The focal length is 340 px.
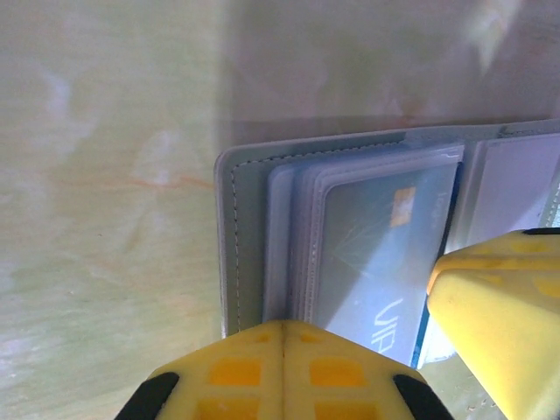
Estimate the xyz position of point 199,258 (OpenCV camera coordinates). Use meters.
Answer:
(-0.020, 0.012, 0.083)

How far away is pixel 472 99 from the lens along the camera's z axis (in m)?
0.113

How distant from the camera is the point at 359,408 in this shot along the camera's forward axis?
0.057 m

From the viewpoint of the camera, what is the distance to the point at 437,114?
0.107m

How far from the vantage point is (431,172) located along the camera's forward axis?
0.097 meters

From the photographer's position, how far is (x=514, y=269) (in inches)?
3.64

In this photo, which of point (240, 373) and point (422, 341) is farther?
point (422, 341)

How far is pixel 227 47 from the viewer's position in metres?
0.070

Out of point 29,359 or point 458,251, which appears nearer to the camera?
point 29,359

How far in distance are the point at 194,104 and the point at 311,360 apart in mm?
57

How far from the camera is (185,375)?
0.209ft

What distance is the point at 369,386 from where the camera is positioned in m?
0.060

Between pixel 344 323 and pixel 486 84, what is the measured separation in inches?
3.60

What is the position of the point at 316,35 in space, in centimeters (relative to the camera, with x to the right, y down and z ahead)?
(0.8, -4.0, 7.8)

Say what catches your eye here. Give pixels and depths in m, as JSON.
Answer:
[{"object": "light blue card", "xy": [376, 253], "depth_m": 0.096}]

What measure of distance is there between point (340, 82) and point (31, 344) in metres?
0.091
